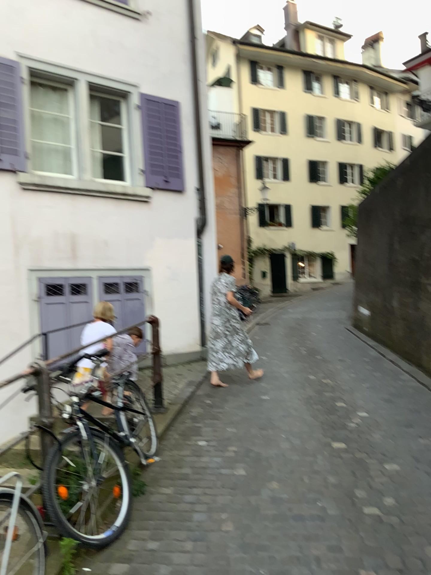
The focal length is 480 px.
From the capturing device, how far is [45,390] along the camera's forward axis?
2729mm

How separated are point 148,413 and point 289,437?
1.21 meters

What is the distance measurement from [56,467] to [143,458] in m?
0.90

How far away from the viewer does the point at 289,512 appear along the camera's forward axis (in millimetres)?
2861

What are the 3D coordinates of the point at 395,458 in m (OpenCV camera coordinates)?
(1.35, 1.30, 3.59)

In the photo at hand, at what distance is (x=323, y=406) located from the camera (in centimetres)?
478

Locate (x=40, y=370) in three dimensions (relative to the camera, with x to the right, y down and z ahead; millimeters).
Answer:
(-1020, 491, 2762)

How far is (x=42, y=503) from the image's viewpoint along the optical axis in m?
2.38

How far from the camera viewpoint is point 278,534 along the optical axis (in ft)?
8.65

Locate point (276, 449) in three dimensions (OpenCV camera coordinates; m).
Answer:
(0.48, 1.30, 3.80)

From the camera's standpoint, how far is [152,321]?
4.80 meters

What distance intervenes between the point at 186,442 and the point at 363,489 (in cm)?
149

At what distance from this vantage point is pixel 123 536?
2.67m

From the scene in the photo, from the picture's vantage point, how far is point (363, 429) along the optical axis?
13.7 ft

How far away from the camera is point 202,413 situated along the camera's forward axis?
472 centimetres
